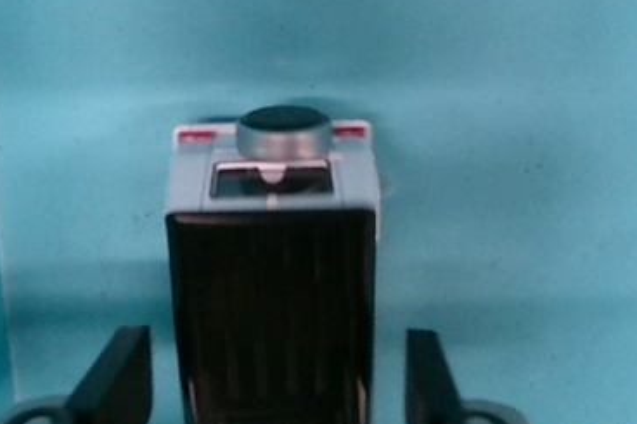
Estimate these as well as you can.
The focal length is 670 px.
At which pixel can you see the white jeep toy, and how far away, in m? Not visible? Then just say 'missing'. 270,293, 0.146m
